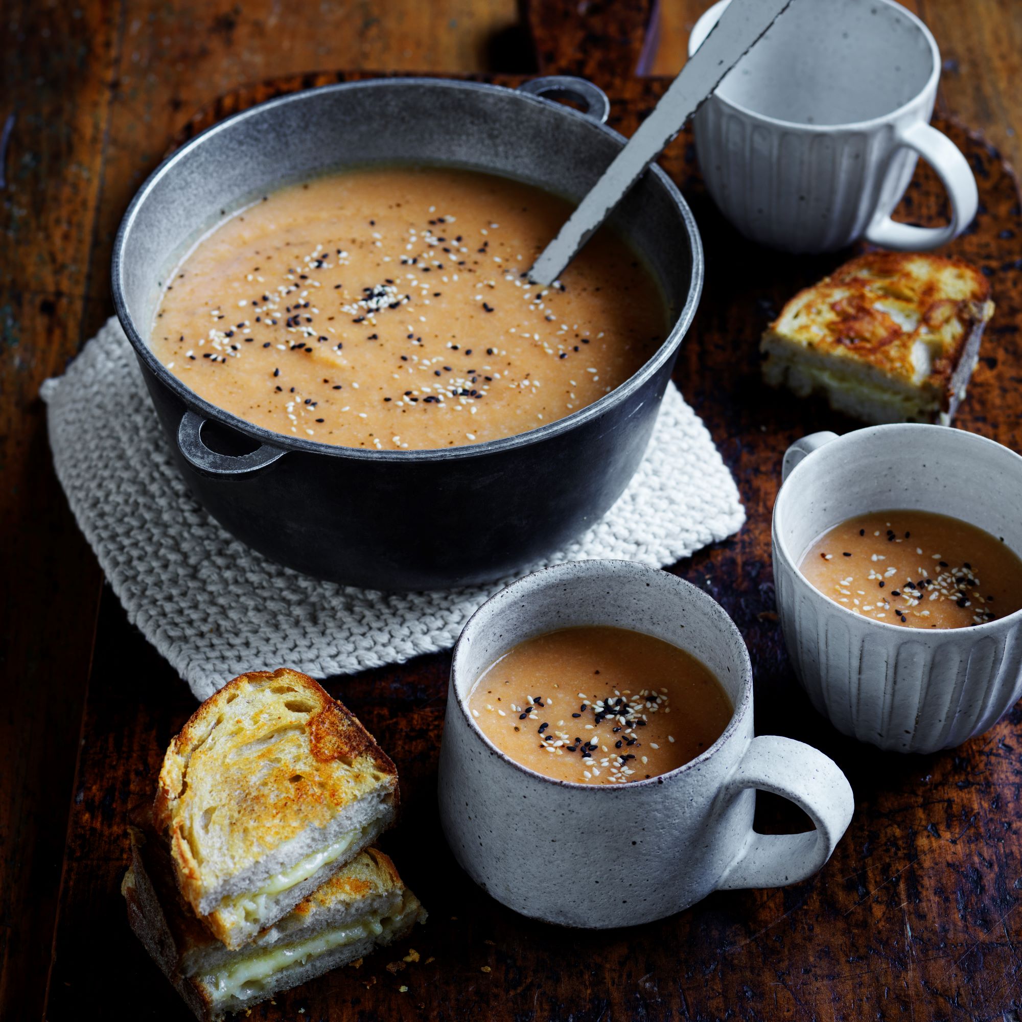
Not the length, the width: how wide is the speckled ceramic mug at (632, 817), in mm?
113 millimetres
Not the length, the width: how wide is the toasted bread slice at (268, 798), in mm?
84 millimetres
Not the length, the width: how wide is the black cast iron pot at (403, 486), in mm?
199 millimetres
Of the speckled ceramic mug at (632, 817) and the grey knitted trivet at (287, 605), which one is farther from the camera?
The grey knitted trivet
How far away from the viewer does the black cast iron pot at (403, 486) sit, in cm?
64.5 centimetres
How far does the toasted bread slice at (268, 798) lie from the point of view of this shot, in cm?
61.5 centimetres
